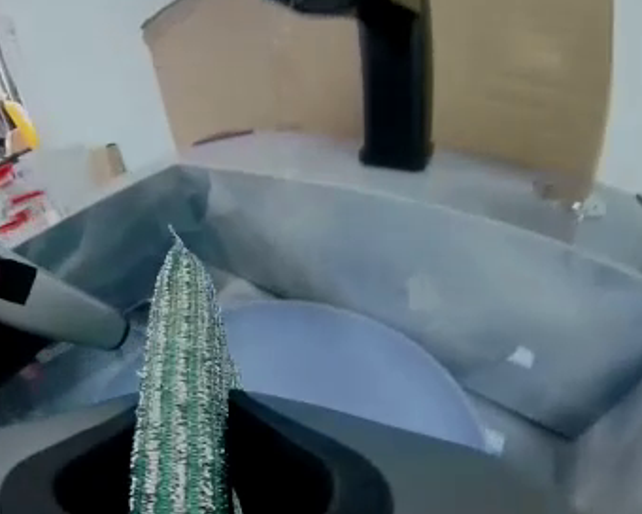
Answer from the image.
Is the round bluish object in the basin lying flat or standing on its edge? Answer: Lying flat
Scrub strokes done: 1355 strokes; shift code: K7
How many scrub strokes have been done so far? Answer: 1355 strokes
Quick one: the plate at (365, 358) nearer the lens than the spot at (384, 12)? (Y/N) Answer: N.
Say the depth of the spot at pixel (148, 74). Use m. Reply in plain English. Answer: It's about 0.432 m away.
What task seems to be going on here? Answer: The robot seems to be washing a plate in a sink.
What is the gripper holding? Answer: It is holding a green and silver mesh scrubber.
